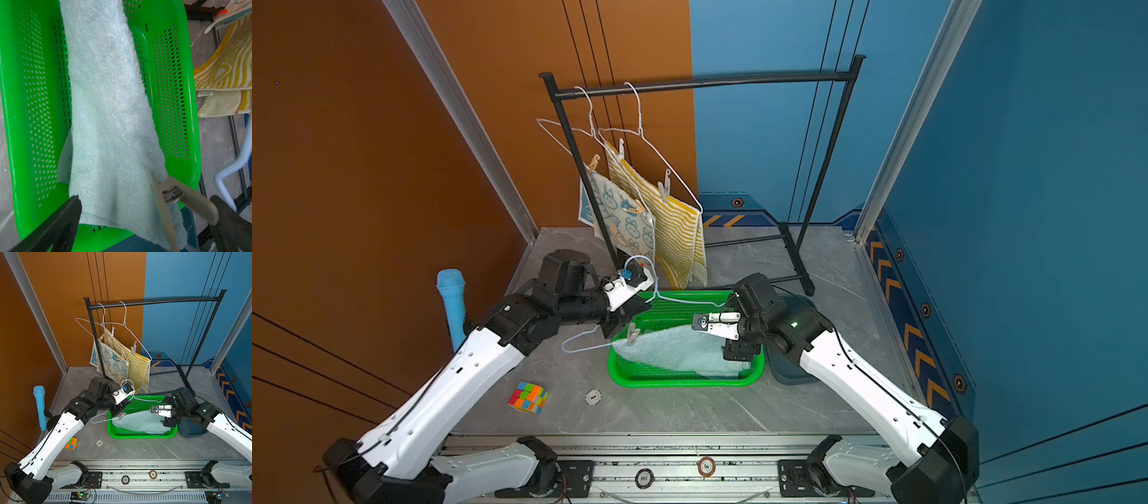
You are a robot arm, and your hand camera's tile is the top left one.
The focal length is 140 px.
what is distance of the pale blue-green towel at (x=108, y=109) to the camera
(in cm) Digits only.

13.1

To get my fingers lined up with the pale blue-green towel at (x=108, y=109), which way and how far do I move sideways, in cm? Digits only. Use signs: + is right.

-3.5

